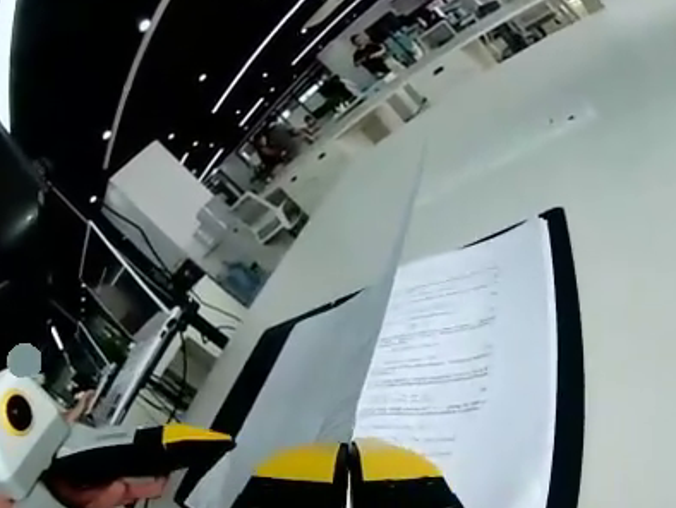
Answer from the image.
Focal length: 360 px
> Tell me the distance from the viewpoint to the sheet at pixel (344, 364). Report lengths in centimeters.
around 32.9 centimeters
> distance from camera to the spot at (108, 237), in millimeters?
around 586 millimeters
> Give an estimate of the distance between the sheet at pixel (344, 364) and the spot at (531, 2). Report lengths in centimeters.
around 238.3 centimeters
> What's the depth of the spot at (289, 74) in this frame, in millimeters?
around 5382 millimeters
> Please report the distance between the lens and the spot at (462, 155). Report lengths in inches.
around 20.7 inches
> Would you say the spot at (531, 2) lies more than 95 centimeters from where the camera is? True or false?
true
